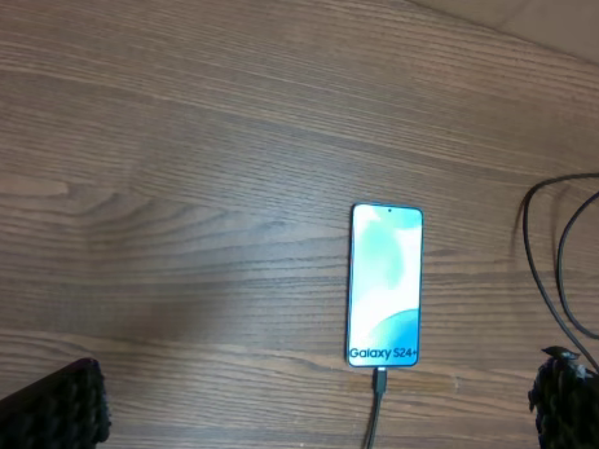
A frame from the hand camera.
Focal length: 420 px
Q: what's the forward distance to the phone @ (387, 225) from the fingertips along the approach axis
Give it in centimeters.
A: 30.6 centimeters
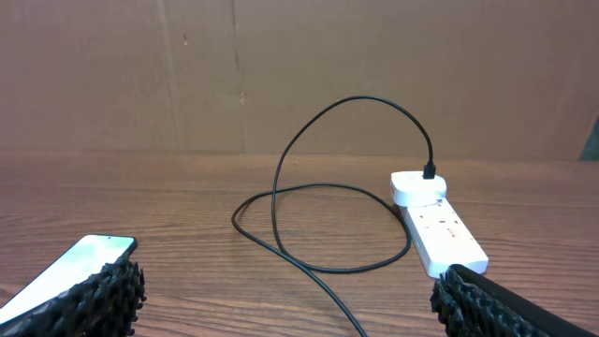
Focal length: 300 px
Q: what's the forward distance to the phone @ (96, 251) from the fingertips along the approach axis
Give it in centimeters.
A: 21.5 centimeters
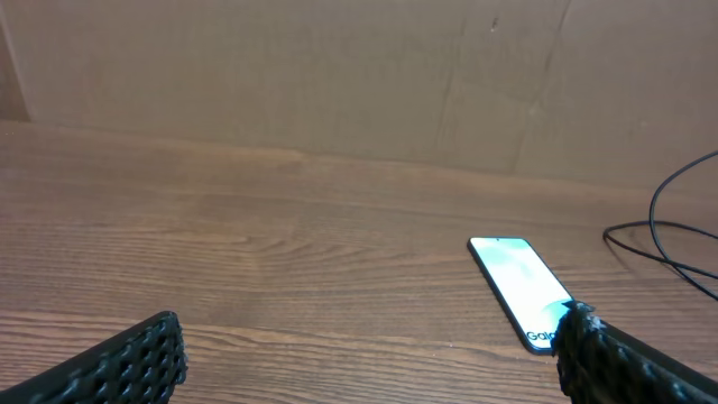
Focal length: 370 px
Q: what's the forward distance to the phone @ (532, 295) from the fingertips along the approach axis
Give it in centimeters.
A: 21.0 centimeters
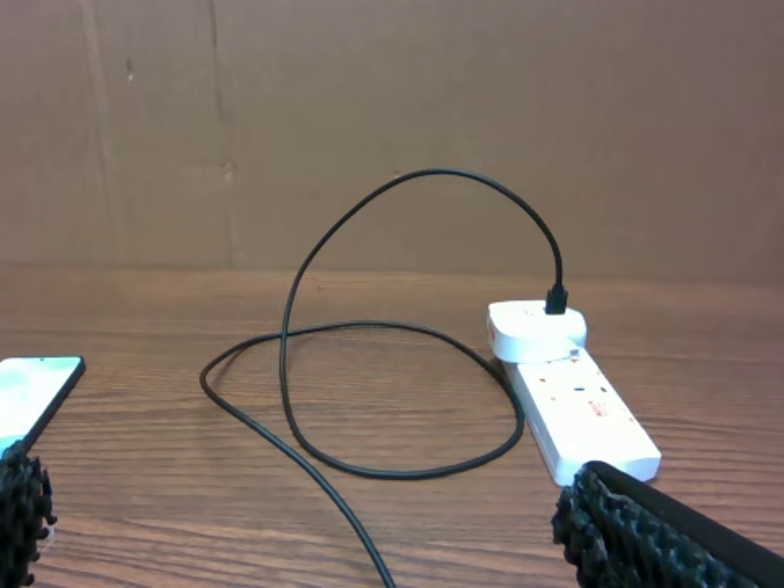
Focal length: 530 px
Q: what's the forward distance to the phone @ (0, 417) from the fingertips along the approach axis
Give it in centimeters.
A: 24.0 centimeters
